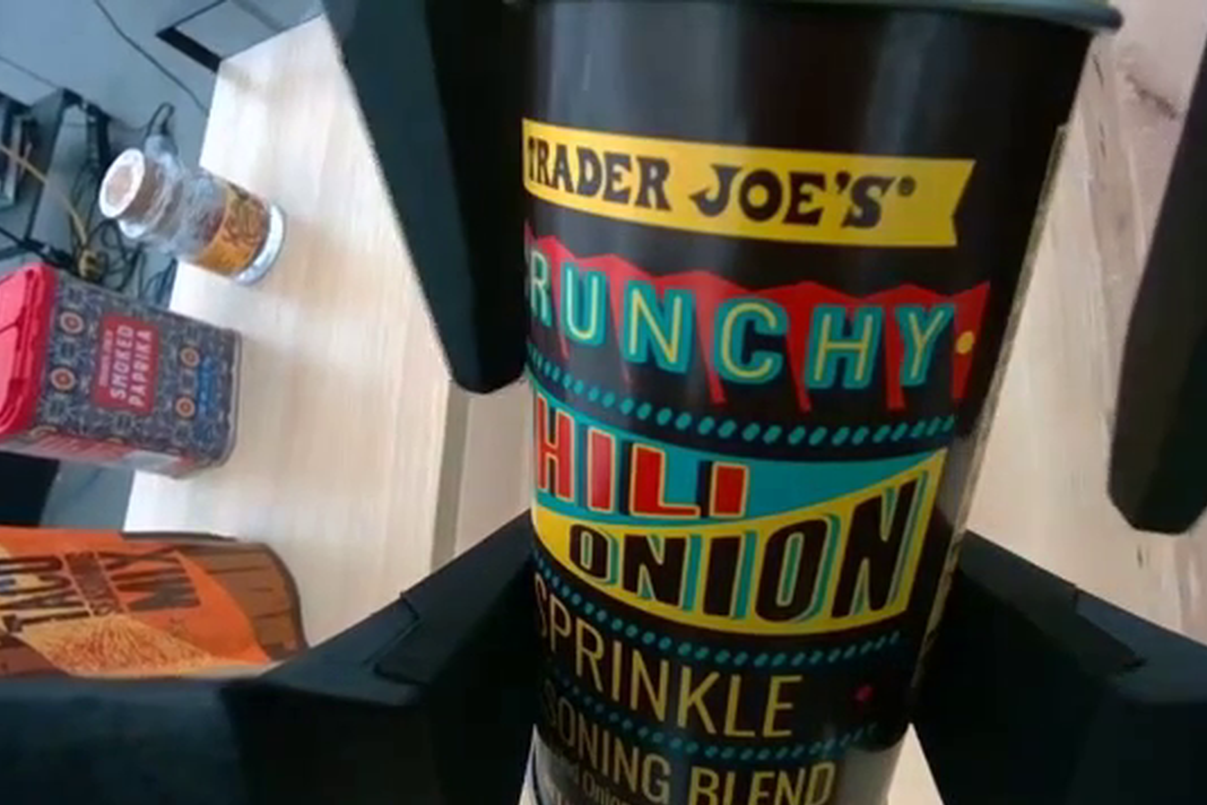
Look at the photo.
Query: What's the grasp width for the tan-lidded jar? Measure in millimeters. Roughly is fine.
Result: 38 millimetres
Query: Is the tan-lidded jar nearer to the camera than the lid at (1, 383), or the other way round?
Result: the lid
Query: Tell me how far it is between the lid at (1, 383) and the tan-lidded jar at (181, 211). Measure in millimeters. Roughly is fine.
Result: 93 millimetres
